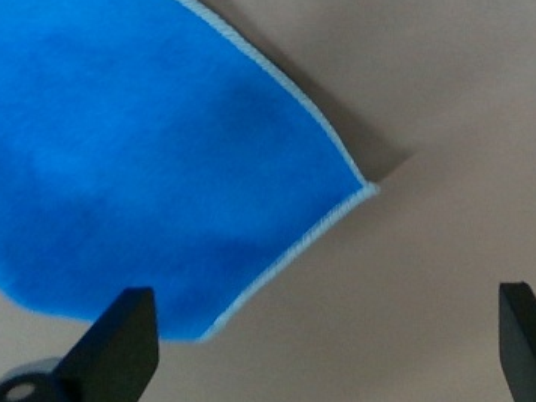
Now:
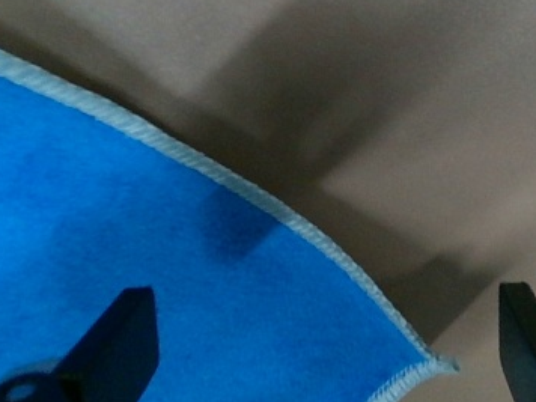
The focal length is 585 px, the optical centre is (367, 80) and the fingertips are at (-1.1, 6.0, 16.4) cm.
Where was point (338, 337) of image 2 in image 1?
[315, 174]
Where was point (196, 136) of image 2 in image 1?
[259, 44]
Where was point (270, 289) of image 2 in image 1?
[282, 139]
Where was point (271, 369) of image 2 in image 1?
[275, 188]
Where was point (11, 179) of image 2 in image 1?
[156, 51]
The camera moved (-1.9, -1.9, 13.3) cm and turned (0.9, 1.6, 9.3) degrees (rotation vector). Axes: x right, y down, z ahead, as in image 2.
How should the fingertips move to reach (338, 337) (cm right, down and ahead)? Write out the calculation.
Same point in image 1: (315, 174)
Lens distortion: small
Corrected for the turn = (315, 174) rotated by (-0.9, -1.6, -9.3) degrees = (315, 192)
Shift in y = 192 - 337 = -145 px
Pixels from centre = 192 - 80 = 112 px
Depth = (focal length * move down - pixels from centre * move ahead) / shift = (585 * (-1.9) - 112 * 13.3) / (-145) = (-1111.5 - 1489.6) / (-145) = -2601.1 / (-145) = 17.9 cm
Right of the camera = (x - centre x) * depth / focal length = (338 - 367) * 17.9 / 585 = -0.9 cm
Down from the camera = (y - centre y) * depth / focal length = (337 - 80) * 17.9 / 585 = 7.9 cm
From the fingertips = (right, down, depth) - fingertips = (-0.9, 7.9, 17.9) - (-1.1, 6.0, 16.4) = (0.2, 1.9, 1.5) cm
Would the fingertips close on that exact spot? no
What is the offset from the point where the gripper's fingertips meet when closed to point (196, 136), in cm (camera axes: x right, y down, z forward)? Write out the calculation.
Same point in image 1: (259, 44)
Lens distortion: small
Corrected for the turn = (259, 44) rotated by (-0.9, -1.6, -9.3) degrees = (238, 72)
Shift in y = 72 - 136 = -64 px
Pixels from centre = 72 - 80 = -8 px
Depth = (focal length * move down - pixels from centre * move ahead) / shift = (585 * (-1.9) - (-8) * 13.3) / (-64) = (-1111.5 - (-106.4)) / (-64) = -1005.1 / (-64) = 15.7 cm
Right of the camera = (x - centre x) * depth / focal length = (196 - 367) * 15.7 / 585 = -4.6 cm
Down from the camera = (y - centre y) * depth / focal length = (136 - 80) * 15.7 / 585 = 1.5 cm
From the fingertips = (right, down, depth) - fingertips = (-4.6, 1.5, 15.7) - (-1.1, 6.0, 16.4) = (-3.5, -4.5, -0.7) cm
Would the fingertips close on that exact spot? no
